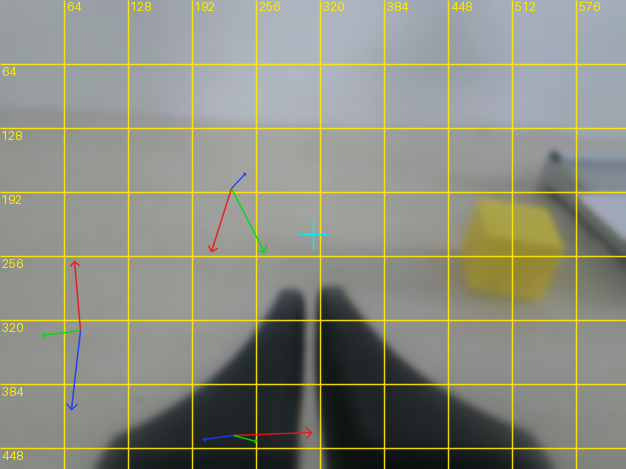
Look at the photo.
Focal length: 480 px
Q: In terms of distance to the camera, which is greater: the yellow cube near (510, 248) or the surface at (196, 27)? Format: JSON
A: {"answer": "surface at (196, 27)"}
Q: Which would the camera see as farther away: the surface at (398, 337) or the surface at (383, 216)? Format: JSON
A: {"answer": "surface at (383, 216)"}
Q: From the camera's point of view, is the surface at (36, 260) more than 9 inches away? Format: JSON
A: {"answer": true}
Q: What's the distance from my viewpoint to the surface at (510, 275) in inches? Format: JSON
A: {"answer_in": 16}
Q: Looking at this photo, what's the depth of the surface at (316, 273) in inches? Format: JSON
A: {"answer_in": 16}
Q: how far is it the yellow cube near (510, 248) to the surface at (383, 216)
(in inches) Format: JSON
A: {"answer_in": 6}
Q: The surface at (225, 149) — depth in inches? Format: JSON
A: {"answer_in": 23}
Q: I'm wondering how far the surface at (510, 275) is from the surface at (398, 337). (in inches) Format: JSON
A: {"answer_in": 4}
